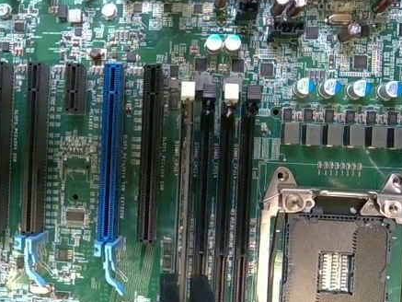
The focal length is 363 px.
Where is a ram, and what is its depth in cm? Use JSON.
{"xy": [185, 190], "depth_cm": 18.7}
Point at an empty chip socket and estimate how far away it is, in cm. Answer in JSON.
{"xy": [336, 264], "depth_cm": 18.2}
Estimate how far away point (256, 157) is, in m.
0.186
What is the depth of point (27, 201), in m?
0.187
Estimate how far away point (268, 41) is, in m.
0.185
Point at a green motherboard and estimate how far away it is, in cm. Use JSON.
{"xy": [83, 190], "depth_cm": 19.5}
